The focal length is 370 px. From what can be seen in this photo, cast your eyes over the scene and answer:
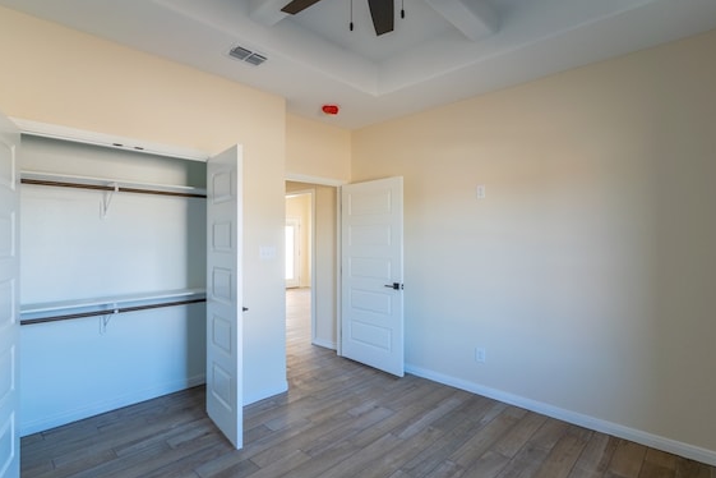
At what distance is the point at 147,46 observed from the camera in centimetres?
268

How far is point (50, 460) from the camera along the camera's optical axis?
7.77ft

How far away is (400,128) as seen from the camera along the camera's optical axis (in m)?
4.12

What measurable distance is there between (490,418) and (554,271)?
1307 mm

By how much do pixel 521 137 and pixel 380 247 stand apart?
1724 millimetres

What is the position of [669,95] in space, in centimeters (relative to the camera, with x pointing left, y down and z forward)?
(-212, -98, 250)

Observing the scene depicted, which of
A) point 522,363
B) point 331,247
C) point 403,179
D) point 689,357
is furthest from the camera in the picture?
point 331,247

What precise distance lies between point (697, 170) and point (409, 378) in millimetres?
2930

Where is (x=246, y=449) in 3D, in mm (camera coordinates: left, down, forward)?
(764, 1445, 2534)

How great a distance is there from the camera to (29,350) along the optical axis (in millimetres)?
2678

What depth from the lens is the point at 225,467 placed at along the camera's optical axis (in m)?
2.33

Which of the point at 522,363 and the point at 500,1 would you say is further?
the point at 522,363

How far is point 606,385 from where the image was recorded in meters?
2.74

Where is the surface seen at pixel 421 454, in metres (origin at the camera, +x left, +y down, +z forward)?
(-0.43, 1.46, 2.49)

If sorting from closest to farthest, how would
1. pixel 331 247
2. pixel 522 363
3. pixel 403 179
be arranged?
pixel 522 363, pixel 403 179, pixel 331 247

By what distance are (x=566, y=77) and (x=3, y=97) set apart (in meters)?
3.88

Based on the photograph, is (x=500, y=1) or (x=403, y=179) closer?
(x=500, y=1)

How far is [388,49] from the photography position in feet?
10.6

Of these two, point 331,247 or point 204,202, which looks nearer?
point 204,202

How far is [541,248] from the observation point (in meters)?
3.06

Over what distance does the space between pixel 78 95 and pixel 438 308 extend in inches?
135

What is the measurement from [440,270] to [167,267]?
8.44 ft

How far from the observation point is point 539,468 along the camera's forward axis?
233cm
